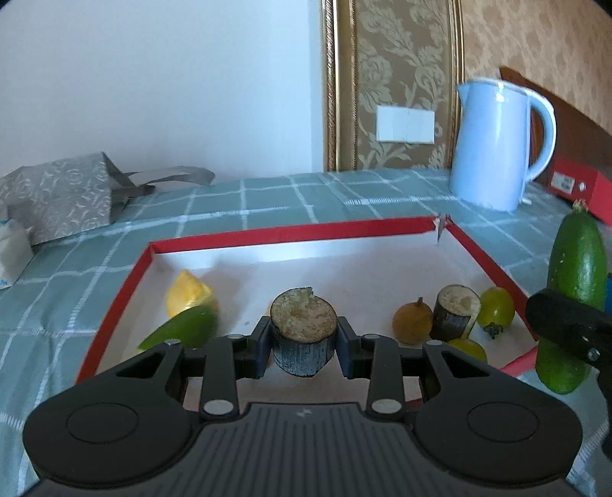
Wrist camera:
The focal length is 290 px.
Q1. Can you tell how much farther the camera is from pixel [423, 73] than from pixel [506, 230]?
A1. Roughly 0.22 m farther from the camera.

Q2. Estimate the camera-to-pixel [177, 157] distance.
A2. About 0.62 m from the camera.

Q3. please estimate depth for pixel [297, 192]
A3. Estimated at 0.47 m.

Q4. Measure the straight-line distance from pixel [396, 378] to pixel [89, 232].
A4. Approximately 0.47 m.

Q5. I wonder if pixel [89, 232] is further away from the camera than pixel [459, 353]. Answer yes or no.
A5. Yes

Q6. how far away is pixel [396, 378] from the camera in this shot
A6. I'd say 0.07 m.

